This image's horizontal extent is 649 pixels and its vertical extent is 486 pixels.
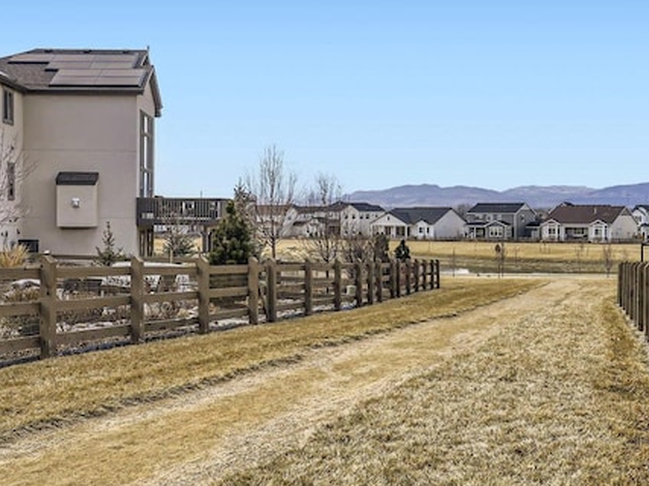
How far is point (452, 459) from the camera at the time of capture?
627 cm

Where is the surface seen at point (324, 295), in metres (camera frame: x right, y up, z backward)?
(0.00, -1.18, -20.79)

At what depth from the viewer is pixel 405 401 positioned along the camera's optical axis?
8384 mm

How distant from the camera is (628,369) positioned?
10272 millimetres

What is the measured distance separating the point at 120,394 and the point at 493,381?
3696 millimetres

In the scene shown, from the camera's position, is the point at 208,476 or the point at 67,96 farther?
the point at 67,96

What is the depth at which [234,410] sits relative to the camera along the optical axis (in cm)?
827

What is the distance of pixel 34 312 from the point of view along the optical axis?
11.6 metres

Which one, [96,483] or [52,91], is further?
[52,91]

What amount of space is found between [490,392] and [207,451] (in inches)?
125

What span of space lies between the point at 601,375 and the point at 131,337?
263 inches

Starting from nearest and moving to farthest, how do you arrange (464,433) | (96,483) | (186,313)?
(96,483) < (464,433) < (186,313)

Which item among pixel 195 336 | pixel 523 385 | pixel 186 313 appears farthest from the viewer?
pixel 186 313

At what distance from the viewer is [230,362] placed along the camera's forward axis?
36.5 feet

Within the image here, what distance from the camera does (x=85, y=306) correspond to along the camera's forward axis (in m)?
12.2

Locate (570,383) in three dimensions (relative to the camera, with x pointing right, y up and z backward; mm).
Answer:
(2483, -1418, -9278)

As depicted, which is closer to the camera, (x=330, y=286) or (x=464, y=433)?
(x=464, y=433)

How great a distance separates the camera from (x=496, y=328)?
50.4 feet

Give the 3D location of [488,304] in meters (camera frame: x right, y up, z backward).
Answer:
(3.91, -1.47, -21.97)

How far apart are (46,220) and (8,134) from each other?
3.47 meters

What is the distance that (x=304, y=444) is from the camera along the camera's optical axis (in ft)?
22.3

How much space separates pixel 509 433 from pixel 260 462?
1.98 m

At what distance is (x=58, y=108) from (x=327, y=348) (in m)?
22.9
